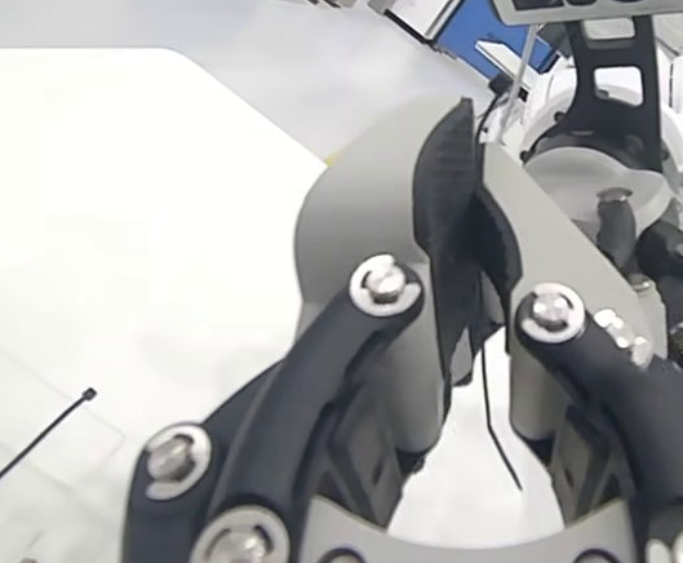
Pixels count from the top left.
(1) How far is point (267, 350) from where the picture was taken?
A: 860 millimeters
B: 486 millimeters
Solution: B
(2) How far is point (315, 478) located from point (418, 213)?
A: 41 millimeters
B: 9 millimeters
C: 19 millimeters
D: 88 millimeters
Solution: A
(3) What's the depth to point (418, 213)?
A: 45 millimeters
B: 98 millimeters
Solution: B
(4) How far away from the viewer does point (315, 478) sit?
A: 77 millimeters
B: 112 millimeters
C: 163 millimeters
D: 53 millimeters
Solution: A
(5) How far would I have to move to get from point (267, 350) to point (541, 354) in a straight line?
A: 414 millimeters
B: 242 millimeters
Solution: A
